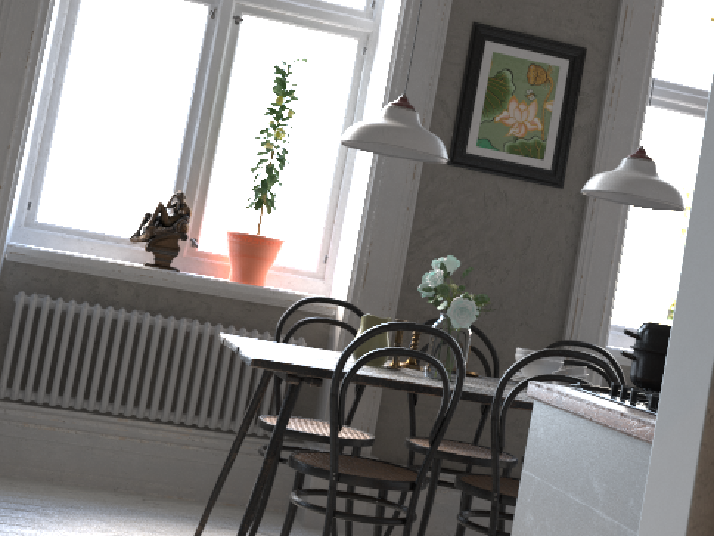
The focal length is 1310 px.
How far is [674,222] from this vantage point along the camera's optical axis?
390 inches

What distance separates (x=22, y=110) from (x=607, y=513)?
331 cm

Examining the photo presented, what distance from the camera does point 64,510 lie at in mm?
4883

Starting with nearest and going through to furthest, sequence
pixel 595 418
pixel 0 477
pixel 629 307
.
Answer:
1. pixel 595 418
2. pixel 0 477
3. pixel 629 307

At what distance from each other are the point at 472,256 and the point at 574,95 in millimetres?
823

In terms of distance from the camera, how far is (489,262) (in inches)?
216

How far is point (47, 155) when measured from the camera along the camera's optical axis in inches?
217

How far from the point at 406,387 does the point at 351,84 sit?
2.07m

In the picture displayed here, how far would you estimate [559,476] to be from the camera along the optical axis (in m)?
2.74

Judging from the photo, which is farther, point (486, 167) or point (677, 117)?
point (677, 117)

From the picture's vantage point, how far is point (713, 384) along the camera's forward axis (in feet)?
6.73

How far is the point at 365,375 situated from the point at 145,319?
1.57 metres

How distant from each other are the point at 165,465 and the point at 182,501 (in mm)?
159

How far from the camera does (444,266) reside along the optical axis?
14.4ft

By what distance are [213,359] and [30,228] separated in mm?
943

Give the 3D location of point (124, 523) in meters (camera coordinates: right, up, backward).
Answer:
(-0.83, -0.91, -4.83)

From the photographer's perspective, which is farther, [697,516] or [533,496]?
[533,496]

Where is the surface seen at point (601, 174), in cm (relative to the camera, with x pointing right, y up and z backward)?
(86, 33, -456)

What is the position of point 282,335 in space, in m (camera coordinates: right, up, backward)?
(-0.31, -0.28, -5.54)

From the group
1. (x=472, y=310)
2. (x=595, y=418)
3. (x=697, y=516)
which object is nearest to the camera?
(x=697, y=516)

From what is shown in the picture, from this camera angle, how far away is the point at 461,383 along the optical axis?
391cm

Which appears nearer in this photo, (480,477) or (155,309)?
(480,477)

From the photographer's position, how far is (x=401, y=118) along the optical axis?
14.3 feet
